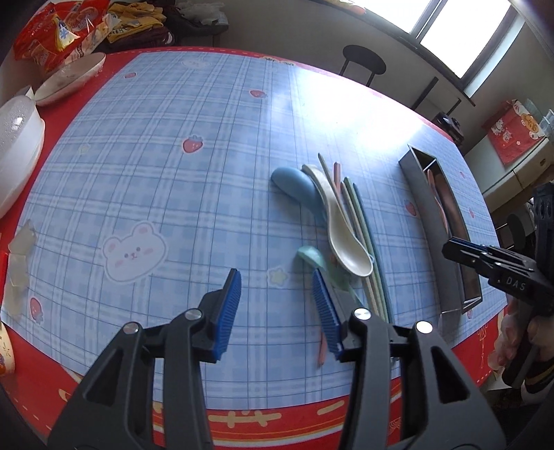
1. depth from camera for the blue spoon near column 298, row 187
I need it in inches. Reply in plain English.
The blue spoon near column 298, row 187 sits about 8.7 in away.
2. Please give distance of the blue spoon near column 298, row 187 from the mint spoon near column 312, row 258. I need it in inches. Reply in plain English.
I'd say 3.0 in.
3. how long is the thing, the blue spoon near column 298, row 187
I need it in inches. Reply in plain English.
Maybe 2.6 in.
